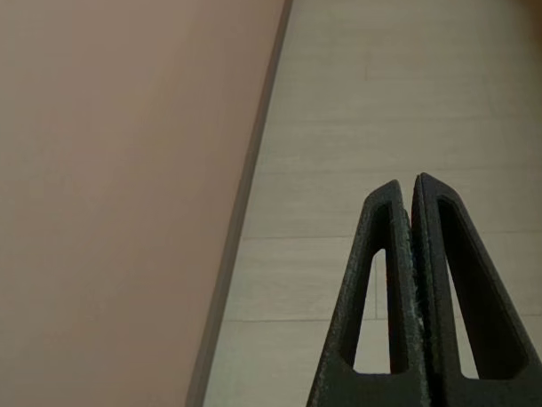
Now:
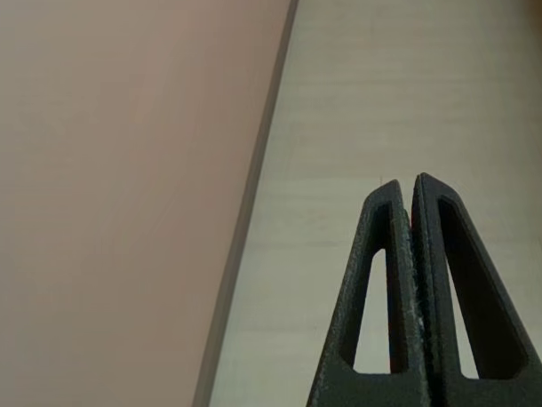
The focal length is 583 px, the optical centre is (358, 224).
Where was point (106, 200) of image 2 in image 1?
[17, 356]
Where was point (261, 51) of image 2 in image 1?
[242, 93]
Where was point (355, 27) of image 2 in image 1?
[347, 56]
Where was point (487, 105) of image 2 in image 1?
[492, 148]
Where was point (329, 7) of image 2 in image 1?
[319, 33]
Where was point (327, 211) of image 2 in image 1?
[315, 280]
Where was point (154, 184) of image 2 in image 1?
[94, 303]
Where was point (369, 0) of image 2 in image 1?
[362, 25]
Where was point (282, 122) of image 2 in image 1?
[266, 169]
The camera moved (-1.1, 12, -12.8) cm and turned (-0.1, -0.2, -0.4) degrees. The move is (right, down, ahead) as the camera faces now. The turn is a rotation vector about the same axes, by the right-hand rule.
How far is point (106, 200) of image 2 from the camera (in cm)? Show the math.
Same point in image 1: (17, 356)
Lens distortion: small
With the camera's turn undone = (17, 356) rotated by (0.1, 0.2, 0.4) degrees = (19, 352)
Disparity in y = 352 - 200 = 152 px
Pixels from centre = 352 - 224 = 128 px
Depth = (focal length * move down - pixels from centre * move ahead) / disparity = (583 * 12 - 128 * (-12.8)) / 152 = (6996 - (-1638.4)) / 152 = 8634.4 / 152 = 56.8 cm
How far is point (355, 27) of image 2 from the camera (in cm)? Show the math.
Same point in image 1: (347, 56)
Lens distortion: small
With the camera's turn undone = (347, 56) rotated by (0.1, 0.2, 0.4) degrees = (350, 55)
Disparity in y = 55 - 27 = 28 px
Pixels from centre = 55 - 224 = -169 px
Depth = (focal length * move down - pixels from centre * move ahead) / disparity = (583 * 12 - (-169) * (-12.8)) / 28 = (6996 - 2163.2) / 28 = 4832.8 / 28 = 172.6 cm
